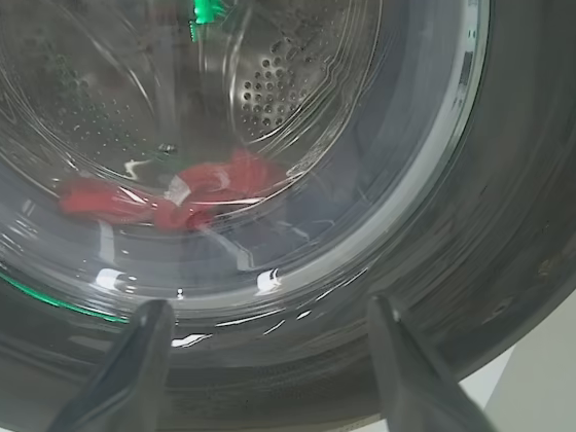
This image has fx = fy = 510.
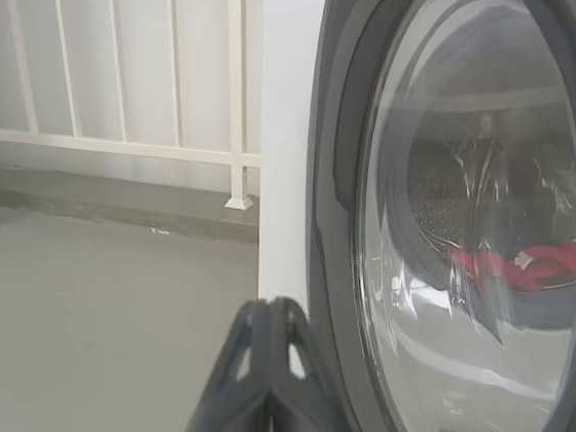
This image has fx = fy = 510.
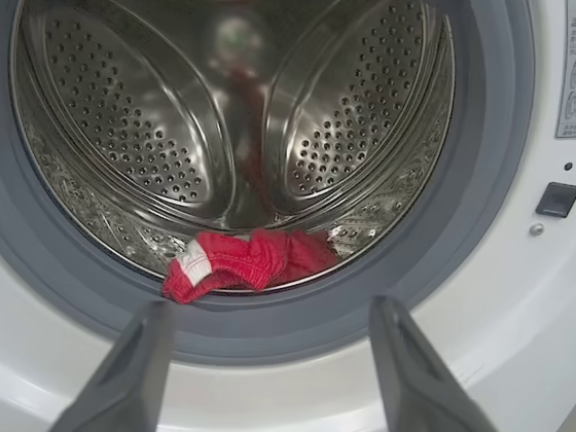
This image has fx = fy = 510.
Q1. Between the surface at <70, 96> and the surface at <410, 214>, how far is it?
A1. 0.379m

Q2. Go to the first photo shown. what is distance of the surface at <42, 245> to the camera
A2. 0.316m

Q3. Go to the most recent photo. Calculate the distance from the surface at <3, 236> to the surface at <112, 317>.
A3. 0.087m

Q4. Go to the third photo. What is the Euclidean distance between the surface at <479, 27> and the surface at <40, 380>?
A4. 0.361m

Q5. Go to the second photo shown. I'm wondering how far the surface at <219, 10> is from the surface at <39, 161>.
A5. 0.813m

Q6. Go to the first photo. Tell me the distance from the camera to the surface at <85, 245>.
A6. 0.331m

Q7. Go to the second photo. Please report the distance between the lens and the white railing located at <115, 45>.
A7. 1.254m

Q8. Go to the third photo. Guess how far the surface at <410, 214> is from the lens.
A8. 0.364m

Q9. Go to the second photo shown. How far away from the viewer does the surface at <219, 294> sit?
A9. 1.113m

